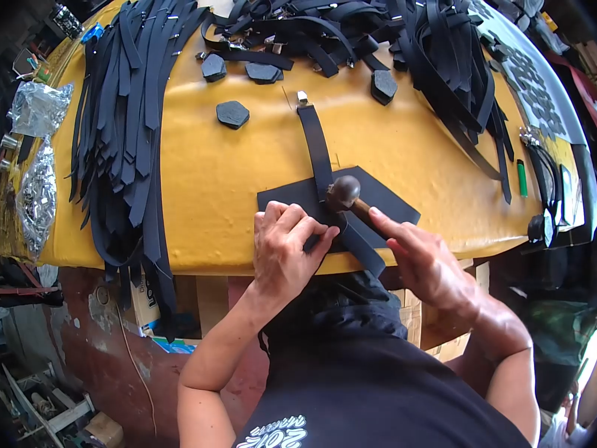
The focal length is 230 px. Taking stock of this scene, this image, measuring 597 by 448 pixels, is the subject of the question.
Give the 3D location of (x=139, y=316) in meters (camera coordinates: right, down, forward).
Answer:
(-0.723, 0.416, 0.799)

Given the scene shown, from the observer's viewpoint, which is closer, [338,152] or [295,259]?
[295,259]

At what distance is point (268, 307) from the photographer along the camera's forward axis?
0.262 meters

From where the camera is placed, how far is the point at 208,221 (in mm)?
305

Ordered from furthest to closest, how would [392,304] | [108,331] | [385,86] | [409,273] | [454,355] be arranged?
1. [108,331]
2. [454,355]
3. [392,304]
4. [385,86]
5. [409,273]

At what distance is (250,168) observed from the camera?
30.8cm

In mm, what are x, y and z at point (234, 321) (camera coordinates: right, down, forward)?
(-82, 125, 267)

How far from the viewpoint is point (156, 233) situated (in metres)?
0.281

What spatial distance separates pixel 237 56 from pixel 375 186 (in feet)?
1.061

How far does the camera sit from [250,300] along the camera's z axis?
270 millimetres

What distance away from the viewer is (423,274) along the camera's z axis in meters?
0.206

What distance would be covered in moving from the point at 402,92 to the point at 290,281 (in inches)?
13.56

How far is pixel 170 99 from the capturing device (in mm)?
308

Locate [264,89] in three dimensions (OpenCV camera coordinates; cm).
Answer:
(-5.3, -20.9, 31.3)

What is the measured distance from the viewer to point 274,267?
0.822 feet

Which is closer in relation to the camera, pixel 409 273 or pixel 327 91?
pixel 409 273

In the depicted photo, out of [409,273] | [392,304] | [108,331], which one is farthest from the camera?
[108,331]

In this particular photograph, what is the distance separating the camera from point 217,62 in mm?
296

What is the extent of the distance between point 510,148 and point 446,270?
1.169 feet

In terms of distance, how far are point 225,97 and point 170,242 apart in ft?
0.780

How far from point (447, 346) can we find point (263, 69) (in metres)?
1.216

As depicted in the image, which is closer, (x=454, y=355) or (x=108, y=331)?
(x=454, y=355)

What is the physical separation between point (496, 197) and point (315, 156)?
335mm
